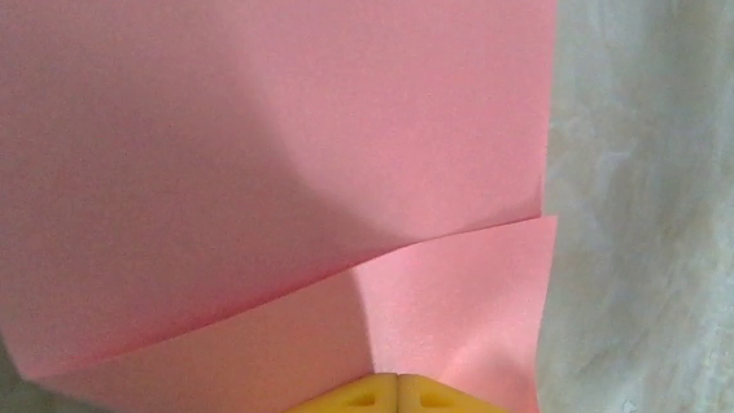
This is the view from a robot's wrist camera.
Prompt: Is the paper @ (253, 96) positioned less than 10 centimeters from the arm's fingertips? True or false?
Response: true

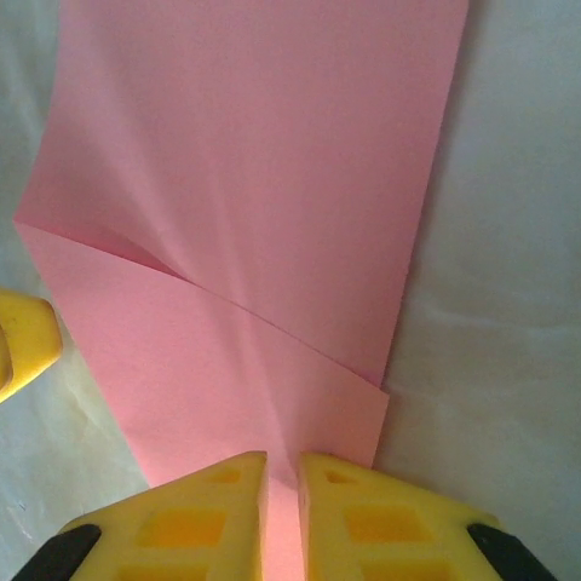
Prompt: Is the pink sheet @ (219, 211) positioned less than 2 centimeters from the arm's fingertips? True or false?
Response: false

